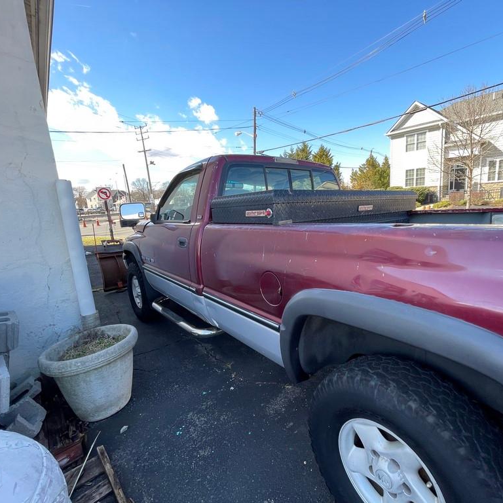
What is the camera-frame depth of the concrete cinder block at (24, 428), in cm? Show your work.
Edge pixels: (13, 421), (40, 430)
True size across the line of sight ≈ 19.0 cm
Size in pixels = √((40 − 13)² + (430 − 421)²) = 28 px
Focal length ≈ 290 px
Distance = focal length × true size ÷ size in pixels = 290 × 19.0 ÷ 28 = 196.8 cm
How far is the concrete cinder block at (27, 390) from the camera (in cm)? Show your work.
Edge pixels: (9, 393), (40, 384)
True size across the line of sight ≈ 25.7 cm
Size in pixels = √((40 − 9)² + (393 − 384)²) = 32 px
Distance = focal length × true size ÷ size in pixels = 290 × 25.7 ÷ 32 = 232.9 cm
